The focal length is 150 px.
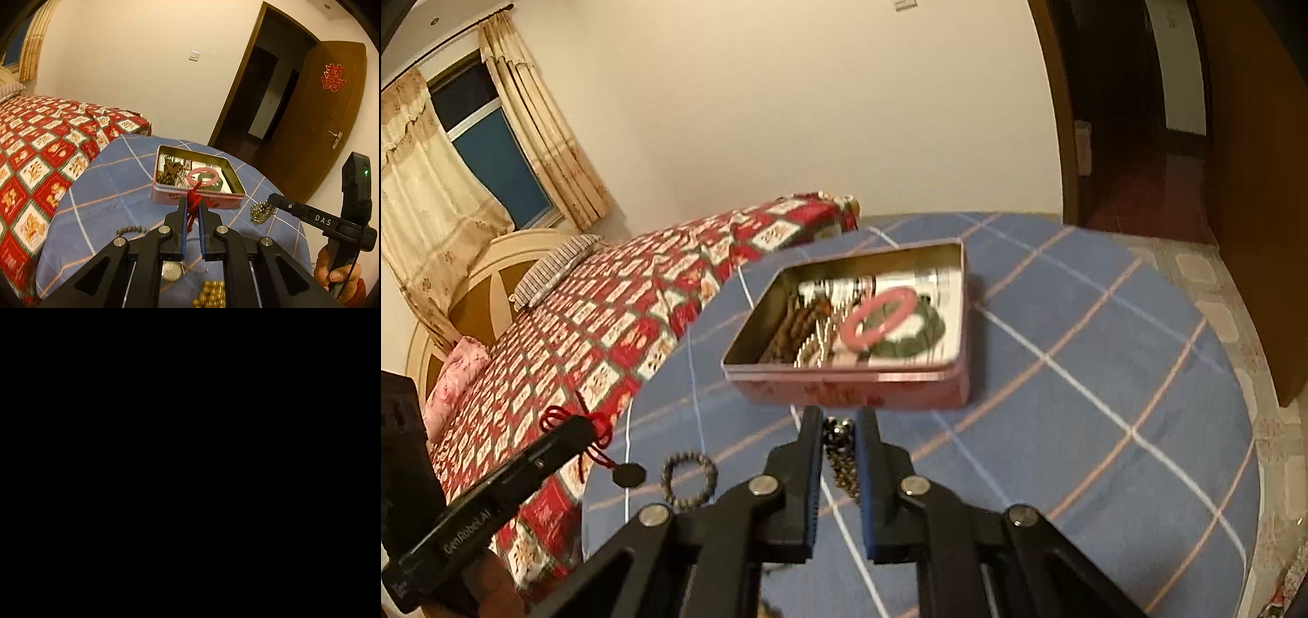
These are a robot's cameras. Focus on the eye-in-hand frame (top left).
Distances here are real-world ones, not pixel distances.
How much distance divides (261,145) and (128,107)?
296.2 cm

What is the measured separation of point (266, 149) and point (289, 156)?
21.12 inches

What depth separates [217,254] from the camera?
0.06m

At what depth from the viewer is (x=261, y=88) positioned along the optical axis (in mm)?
2526

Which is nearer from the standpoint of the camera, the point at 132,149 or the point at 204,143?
the point at 132,149

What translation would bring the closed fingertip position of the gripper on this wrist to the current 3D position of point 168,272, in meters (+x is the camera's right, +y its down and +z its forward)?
(-0.031, 0.113, 0.024)

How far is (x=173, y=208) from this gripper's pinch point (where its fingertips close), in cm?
15.1

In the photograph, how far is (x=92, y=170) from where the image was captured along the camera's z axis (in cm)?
25.6

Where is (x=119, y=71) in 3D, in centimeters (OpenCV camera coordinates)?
(-73.9, -95.5, 115.7)

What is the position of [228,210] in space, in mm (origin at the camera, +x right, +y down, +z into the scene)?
(83, 106, 304)

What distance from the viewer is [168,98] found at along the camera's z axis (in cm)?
132.8

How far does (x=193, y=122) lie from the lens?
1462mm

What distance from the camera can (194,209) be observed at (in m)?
0.11

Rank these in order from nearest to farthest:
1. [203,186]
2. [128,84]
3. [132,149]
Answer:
[203,186] → [132,149] → [128,84]

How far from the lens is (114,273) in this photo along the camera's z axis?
4.3cm

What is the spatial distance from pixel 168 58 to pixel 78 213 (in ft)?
4.69

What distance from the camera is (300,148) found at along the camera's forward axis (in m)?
1.13

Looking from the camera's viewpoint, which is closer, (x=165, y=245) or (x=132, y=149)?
(x=165, y=245)

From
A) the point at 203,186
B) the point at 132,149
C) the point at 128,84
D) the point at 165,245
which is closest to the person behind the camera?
the point at 165,245

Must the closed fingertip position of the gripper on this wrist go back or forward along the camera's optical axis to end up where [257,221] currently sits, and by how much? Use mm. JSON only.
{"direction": "forward", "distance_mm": 66}

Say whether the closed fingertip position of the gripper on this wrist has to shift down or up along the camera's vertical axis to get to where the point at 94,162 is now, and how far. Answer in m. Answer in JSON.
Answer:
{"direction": "up", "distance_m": 0.035}

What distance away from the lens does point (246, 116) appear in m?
2.89

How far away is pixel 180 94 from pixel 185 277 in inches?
56.01

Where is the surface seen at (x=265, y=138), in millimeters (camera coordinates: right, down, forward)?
(1765, -587, 3136)

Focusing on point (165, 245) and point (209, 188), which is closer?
point (165, 245)

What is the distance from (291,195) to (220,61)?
4.668 feet

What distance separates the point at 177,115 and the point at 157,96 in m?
0.29
